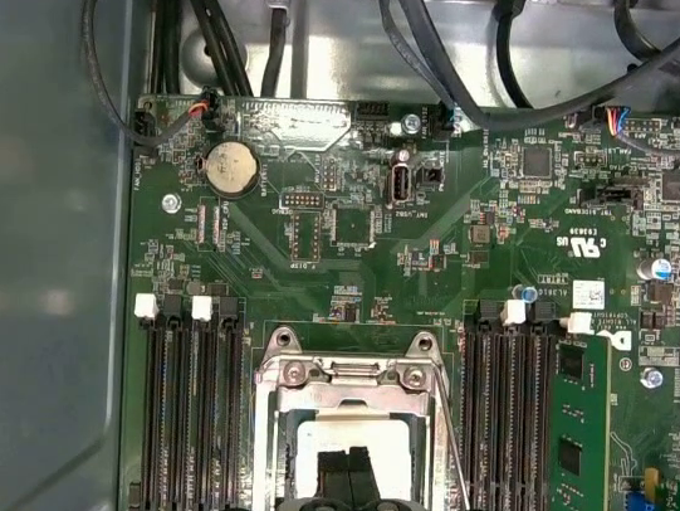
Does point [52, 467] appear closer to the camera than point [390, 62] in this picture?
A. Yes
B. No
A
Quick sanity check: the green motherboard at pixel [445, 264] more than 0.1 meters out from the camera?
A. Yes
B. No
A
Which of the two, point [47, 50] or point [614, 44], is further from the camera?
A. point [614, 44]
B. point [47, 50]
A
Now find how far the green motherboard at pixel [445, 264] is from point [47, 50].
A. 0.15 meters
B. 0.28 meters
C. 0.51 meters
A
Point [165, 246] closer than 0.35 meters to the lens?
A. Yes
B. No
A
What's the spatial distance between point [614, 44] and point [348, 140]?
A. 0.06 meters
B. 0.28 meters
C. 0.61 meters
D. 0.13 meters
D
Estimate how far point [165, 246] lies from point [52, 467] in the physical scene.
A. 0.14 meters
B. 0.09 meters
B
Depth estimate for point [262, 22], please.
A. 0.22 meters
B. 0.47 meters
A
